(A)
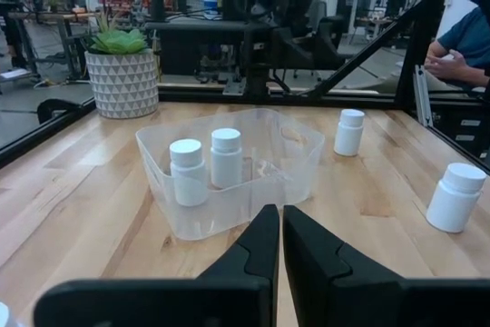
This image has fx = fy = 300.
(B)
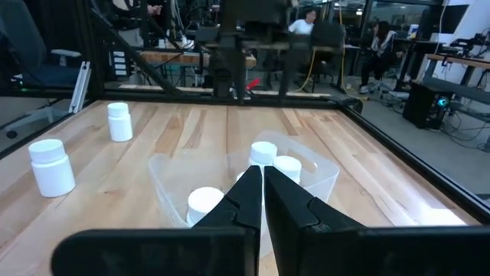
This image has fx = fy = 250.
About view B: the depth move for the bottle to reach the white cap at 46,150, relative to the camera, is closer
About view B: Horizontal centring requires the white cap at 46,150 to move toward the right.
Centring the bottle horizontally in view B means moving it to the right.
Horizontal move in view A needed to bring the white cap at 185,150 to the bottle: right.
